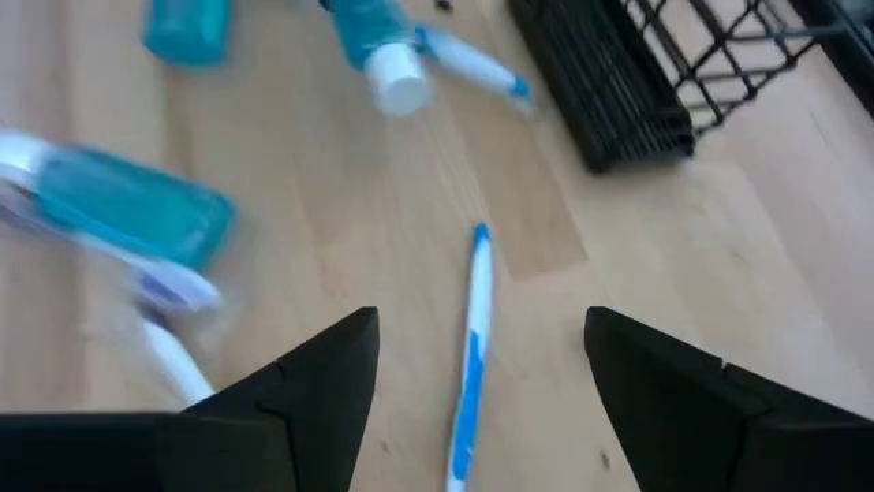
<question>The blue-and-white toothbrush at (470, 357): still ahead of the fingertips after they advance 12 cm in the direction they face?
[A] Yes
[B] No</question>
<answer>B</answer>
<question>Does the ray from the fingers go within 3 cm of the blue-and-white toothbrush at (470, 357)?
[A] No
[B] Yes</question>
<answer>A</answer>
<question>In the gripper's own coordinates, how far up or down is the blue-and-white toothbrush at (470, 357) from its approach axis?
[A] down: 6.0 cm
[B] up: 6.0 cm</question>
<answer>A</answer>
